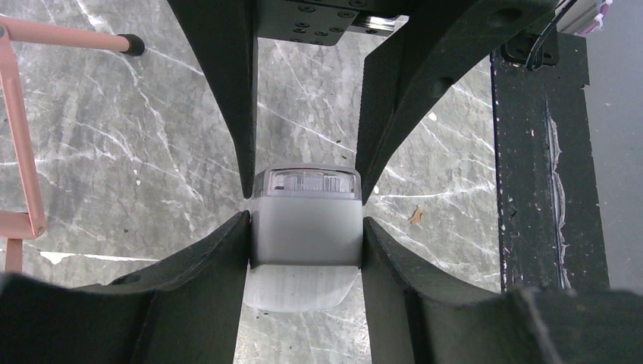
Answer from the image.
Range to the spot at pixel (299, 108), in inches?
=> Approx. 13.3 in
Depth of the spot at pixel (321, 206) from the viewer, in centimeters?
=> Approx. 11.9 cm
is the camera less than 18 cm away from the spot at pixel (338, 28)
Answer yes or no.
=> Yes
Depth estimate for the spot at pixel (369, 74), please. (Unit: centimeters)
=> Approx. 15.8 cm
